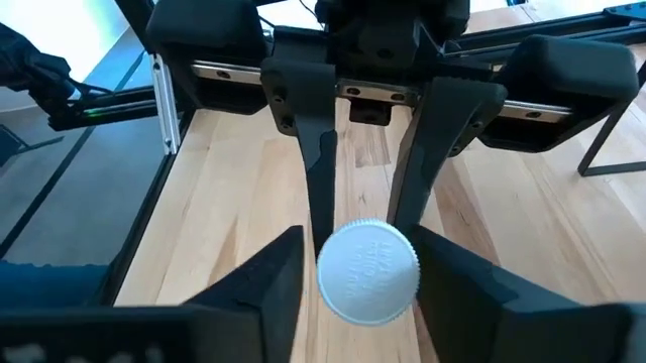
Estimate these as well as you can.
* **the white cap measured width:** 29 millimeters
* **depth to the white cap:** 95 millimeters
